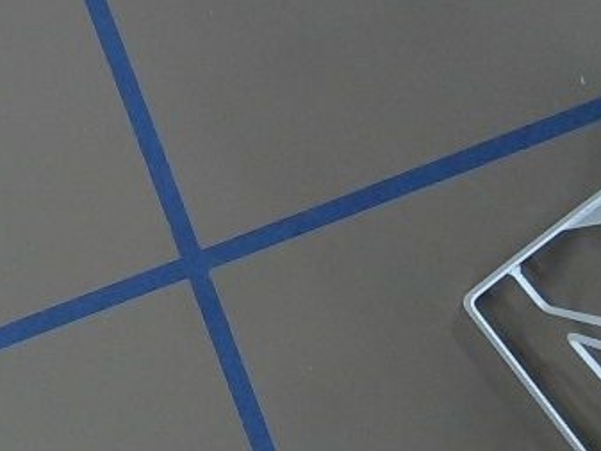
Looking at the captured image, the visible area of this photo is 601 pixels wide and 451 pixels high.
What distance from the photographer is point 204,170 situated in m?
0.393

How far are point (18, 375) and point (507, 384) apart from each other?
22.8 centimetres

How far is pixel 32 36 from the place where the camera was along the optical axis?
392 millimetres

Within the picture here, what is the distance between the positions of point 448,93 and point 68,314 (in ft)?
0.685

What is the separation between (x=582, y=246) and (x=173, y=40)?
215 mm

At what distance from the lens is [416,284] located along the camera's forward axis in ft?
1.296

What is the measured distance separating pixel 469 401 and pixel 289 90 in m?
0.168

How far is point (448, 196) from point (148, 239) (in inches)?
5.62

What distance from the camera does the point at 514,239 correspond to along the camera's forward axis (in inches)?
15.68

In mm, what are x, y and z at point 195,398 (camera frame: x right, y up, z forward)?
(-49, -81, 388)

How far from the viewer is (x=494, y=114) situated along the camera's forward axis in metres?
0.401

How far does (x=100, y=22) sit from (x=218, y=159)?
0.089 m

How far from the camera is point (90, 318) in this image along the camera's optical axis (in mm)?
387

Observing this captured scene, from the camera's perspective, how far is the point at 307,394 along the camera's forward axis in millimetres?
391

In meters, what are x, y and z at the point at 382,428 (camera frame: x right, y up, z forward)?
(0.037, -0.094, 0.391)

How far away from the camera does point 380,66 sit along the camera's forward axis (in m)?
0.399

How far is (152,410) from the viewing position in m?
0.387

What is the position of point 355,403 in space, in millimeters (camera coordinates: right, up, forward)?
(25, -83, 391)
